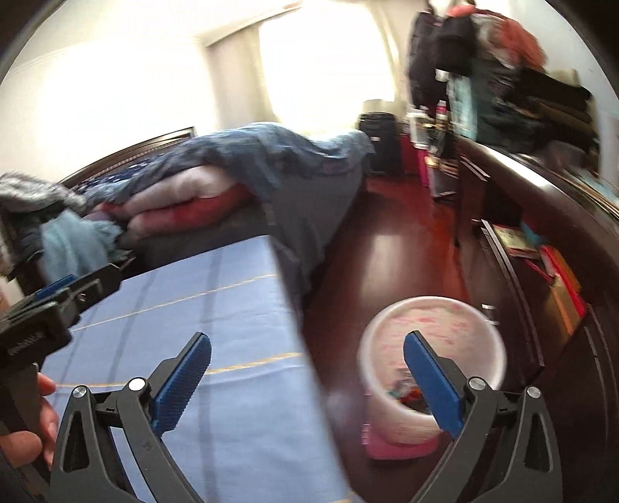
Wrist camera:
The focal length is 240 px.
Q1. In this picture, how far from the camera is pixel (282, 318)?
A1. 28.5 cm

Q2. Is pixel (257, 452) at less than 10 cm from the camera?
A2. Nope

Q3. What depth does the camera see pixel (409, 148) at?
A3. 218.7 cm

Q4. Can you tell how far pixel (346, 412) is from the camera?
A4. 60.6 cm

Q5. What distance is pixel (179, 443) from the camera at?
A5. 15.5 cm

Q6. Which one is closer up, pixel (214, 188) or pixel (290, 272)?
A6. Pixel (214, 188)

